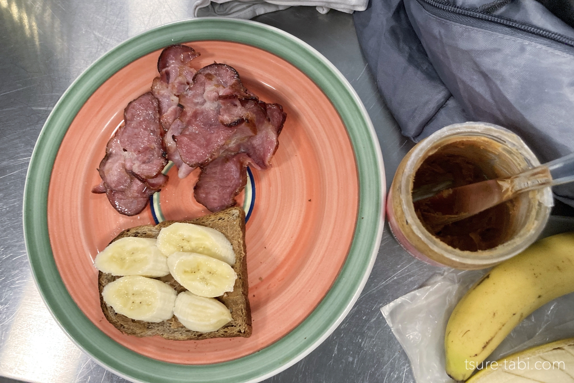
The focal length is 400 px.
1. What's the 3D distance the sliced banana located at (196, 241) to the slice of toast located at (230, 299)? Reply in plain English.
The distance is about 4.9 cm.
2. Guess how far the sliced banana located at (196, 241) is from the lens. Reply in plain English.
Close to 28.5 cm.
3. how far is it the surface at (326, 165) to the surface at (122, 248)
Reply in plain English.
About 15.8 cm apart.
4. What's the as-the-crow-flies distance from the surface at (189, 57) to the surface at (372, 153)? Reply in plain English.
Roughly 15.5 cm.
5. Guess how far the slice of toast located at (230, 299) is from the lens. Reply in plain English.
Its depth is about 29.2 cm.
